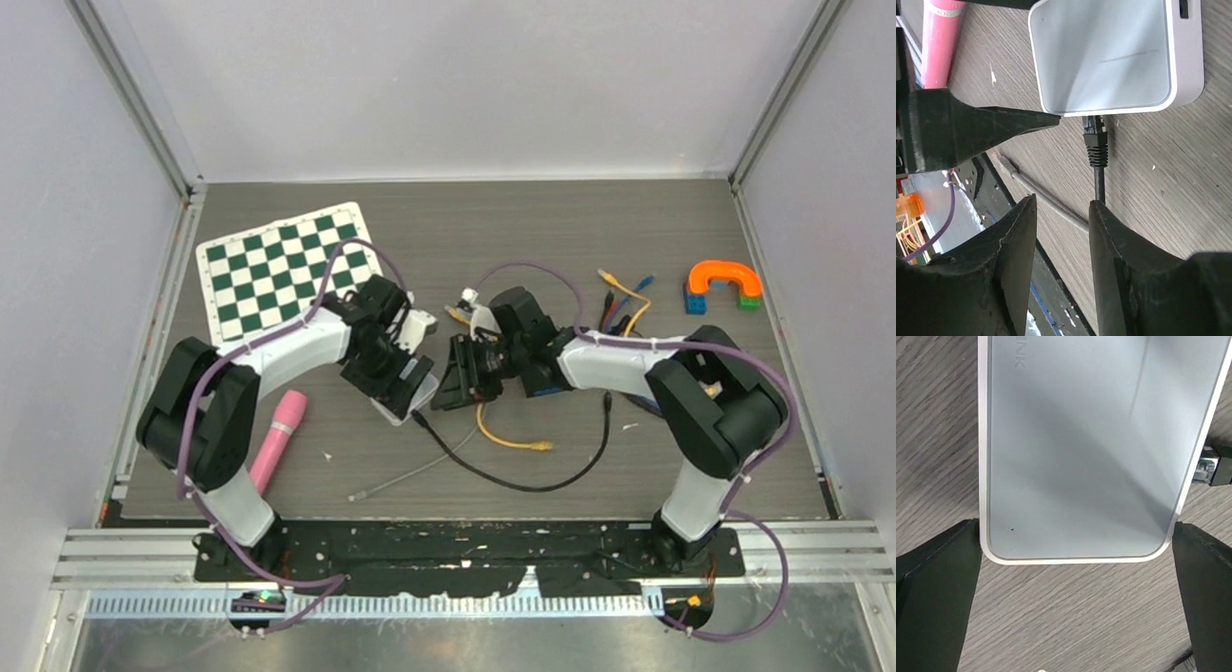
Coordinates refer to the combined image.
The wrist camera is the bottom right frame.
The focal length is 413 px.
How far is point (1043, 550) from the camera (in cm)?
14.5
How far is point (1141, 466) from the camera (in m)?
0.131
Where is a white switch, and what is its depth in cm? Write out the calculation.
Pixel: (1108, 401)
Edges: (979, 406), (1216, 406)
Size in pixels = 1216 - 979 = 237 px
Real size ≈ 6.9 cm
Depth = focal length * real size / size in pixels = 413 * 6.9 / 237 = 12.0 cm
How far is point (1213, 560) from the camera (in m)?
0.104
